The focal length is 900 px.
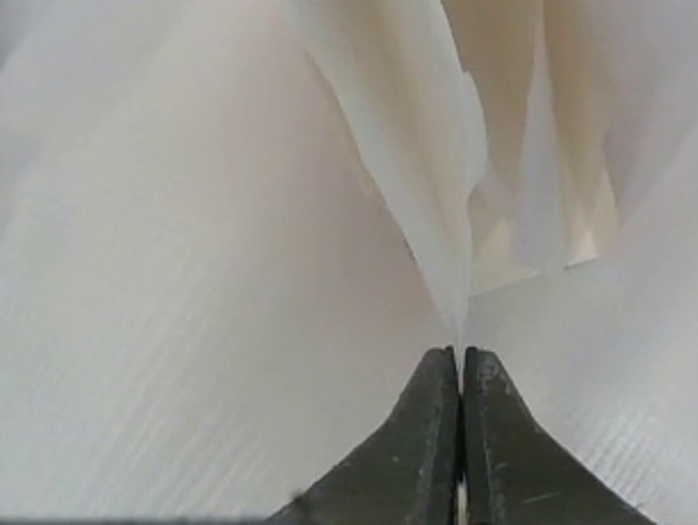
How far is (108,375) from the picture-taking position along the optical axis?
1.013 feet

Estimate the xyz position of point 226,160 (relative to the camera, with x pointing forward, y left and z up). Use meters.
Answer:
(0.305, 0.040, 0.034)

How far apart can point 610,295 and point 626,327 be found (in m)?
0.012

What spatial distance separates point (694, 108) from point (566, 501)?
235mm

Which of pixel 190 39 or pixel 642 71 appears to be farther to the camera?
pixel 190 39

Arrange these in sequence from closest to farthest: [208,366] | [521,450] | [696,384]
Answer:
[521,450] → [696,384] → [208,366]

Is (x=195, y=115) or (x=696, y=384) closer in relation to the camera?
(x=696, y=384)

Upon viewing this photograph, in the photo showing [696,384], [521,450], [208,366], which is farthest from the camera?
[208,366]

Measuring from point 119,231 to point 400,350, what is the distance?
0.102 meters

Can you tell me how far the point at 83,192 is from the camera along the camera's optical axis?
312mm

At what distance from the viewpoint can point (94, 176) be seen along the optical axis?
0.311 m

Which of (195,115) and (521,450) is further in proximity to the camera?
(195,115)

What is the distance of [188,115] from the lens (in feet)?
1.009

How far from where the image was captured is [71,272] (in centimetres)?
31.1

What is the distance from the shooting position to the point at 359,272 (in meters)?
0.298

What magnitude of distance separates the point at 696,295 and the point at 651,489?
0.216 feet

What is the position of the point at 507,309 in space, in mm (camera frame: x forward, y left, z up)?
(291, -53, -15)

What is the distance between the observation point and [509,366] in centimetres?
29.0

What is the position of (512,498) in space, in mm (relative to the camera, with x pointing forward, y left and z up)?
(82, -15, -22)

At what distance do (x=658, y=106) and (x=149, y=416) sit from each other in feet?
0.649

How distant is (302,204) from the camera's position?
30.1 cm

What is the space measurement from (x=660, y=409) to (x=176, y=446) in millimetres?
160

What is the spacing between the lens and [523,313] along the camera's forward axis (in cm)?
29.0
